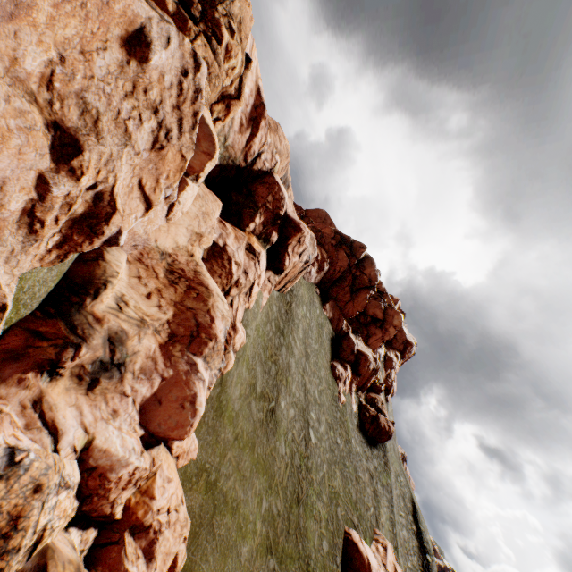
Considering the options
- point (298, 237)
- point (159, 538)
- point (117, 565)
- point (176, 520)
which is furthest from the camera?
point (298, 237)

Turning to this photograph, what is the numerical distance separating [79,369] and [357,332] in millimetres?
48303

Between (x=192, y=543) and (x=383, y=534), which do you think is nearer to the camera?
(x=192, y=543)

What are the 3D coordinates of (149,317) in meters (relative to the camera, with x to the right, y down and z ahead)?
(-4.79, 1.12, 10.05)

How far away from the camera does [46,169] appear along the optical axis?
5316 millimetres

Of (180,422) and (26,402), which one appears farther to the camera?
(180,422)

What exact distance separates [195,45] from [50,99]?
8.76 metres

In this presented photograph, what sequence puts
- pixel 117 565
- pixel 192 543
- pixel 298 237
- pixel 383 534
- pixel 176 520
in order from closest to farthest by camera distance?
pixel 117 565 < pixel 176 520 < pixel 192 543 < pixel 298 237 < pixel 383 534

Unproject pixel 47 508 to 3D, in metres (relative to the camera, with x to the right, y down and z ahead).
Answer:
(-5.27, 4.93, 6.32)

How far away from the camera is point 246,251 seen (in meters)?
19.5

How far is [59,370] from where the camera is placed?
743 cm

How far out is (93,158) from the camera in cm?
571

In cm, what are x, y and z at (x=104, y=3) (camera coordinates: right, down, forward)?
(-303, -471, 477)

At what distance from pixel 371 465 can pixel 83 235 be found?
155 ft

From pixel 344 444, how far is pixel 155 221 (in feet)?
119

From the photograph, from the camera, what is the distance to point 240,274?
17516 millimetres

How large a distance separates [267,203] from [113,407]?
16.5 metres

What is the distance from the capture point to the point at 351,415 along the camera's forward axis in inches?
1686

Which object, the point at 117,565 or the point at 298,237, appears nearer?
the point at 117,565

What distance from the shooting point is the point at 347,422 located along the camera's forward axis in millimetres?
40156

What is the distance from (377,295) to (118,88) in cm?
6059

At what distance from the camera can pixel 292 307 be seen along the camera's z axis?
31312 millimetres

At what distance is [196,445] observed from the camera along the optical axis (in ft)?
47.9
